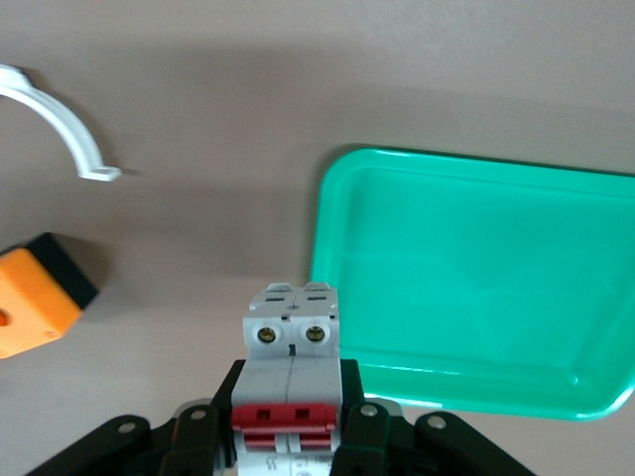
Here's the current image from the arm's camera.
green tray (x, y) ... [475, 287]
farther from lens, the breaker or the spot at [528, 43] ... spot at [528, 43]
